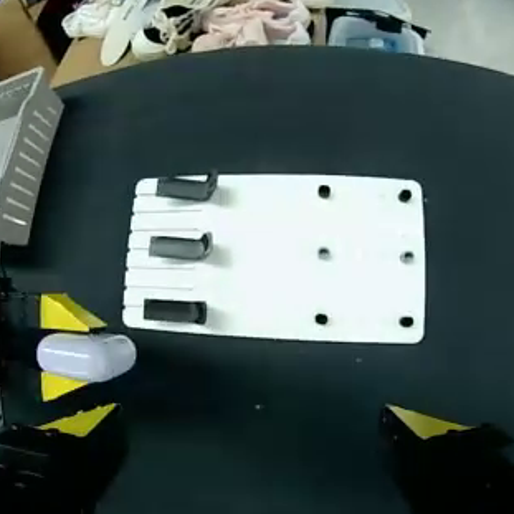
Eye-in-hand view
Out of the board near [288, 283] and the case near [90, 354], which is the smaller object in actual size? the case
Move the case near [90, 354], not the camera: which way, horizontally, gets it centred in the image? right
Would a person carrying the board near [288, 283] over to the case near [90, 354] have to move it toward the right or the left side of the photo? left
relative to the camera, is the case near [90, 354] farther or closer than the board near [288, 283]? closer
